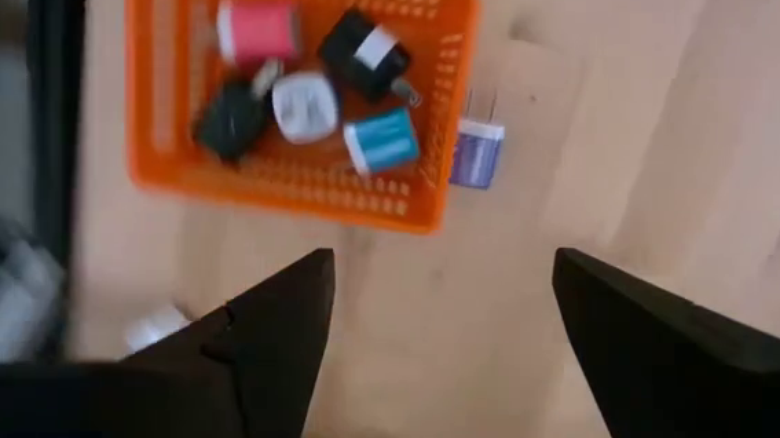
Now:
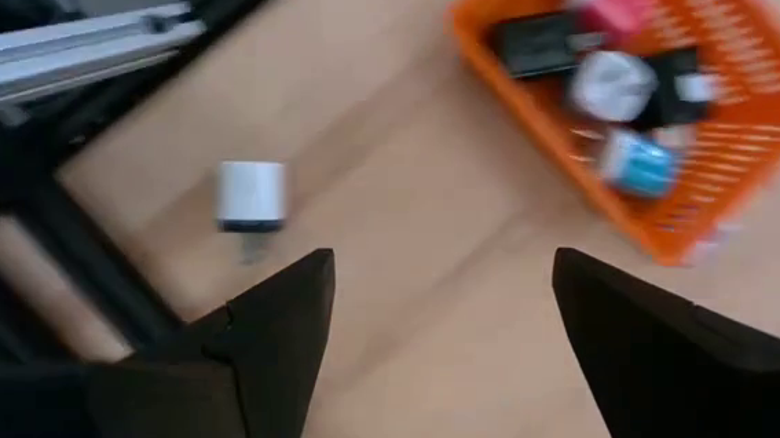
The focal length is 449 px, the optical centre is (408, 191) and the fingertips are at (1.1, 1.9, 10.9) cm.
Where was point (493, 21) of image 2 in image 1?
[189, 133]
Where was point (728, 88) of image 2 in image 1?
[397, 27]
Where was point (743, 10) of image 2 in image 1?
out of view
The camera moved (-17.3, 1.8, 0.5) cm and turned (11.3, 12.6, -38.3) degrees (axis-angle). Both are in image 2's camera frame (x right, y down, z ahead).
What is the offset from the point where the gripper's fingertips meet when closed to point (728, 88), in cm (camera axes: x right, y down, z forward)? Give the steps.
In image 1: (397, 27)
Lens distortion: small
Corrected for the turn = (397, 27) rotated by (-11.3, -12.6, 38.3) degrees = (379, 111)
Disparity in x = 379 - 728 = -349 px
Pixels from centre = 379 - 408 = -29 px
Depth = (focal length * move right - pixels from centre * move ahead) / disparity = (449 * (-17.3) - (-29) * 0.5) / (-349) = (-7767.7 - (-14.5)) / (-349) = -7753.2 / (-349) = 22.2 cm
Right of the camera: about 16.0 cm
Down from the camera: about -5.1 cm
Offset = (right, down, depth) - fingertips = (16.0, -5.1, 22.2) - (1.1, 1.9, 10.9) = (14.9, -7.0, 11.3) cm
If I closed now, would that point be between the fingertips? no
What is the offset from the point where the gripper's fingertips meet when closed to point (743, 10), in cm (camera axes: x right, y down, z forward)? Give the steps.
In image 1: out of view, so can't triangulate
Estimated depth: about 19.9 cm
Right of the camera: about 15.0 cm
Down from the camera: about -8.1 cm
Offset = (right, down, depth) - fingertips = (15.0, -8.1, 19.9) - (1.1, 1.9, 10.9) = (13.9, -10.0, 9.0) cm
If I closed now, would that point be between the fingertips? no
